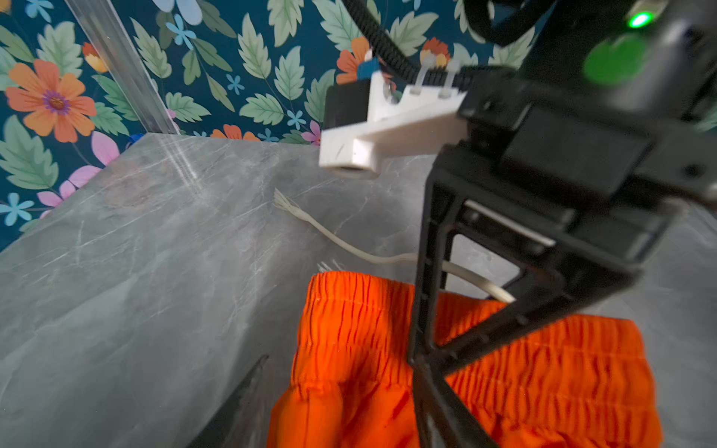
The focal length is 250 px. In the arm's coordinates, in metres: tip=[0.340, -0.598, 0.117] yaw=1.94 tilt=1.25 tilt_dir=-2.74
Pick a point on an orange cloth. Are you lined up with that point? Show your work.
Orange cloth: at (564, 389)
Where the gripper would land if lowered straight down: (351, 421)
Error right in the image ≈ 0.105 m
Error up in the image ≈ 0.001 m
Image right, in the arm's axes = (cos(yaw), sin(yaw)) = (cos(1.94), sin(1.94)) = (-0.361, 0.933)
Image up, in the arm's axes = (-sin(yaw), cos(yaw)) = (-0.933, -0.361)
Move = error right × image right + error up × image up = 0.105 × (-0.361, 0.933) + 0.001 × (-0.933, -0.361) = (-0.039, 0.098) m
Goal = tip + move = (0.340, -0.598) + (-0.039, 0.098) = (0.301, -0.500) m
Length of the move = √((-0.039)² + 0.098²) = 0.105 m
Lined up (within 0.02 m)? 0.105 ≥ 0.02, so no
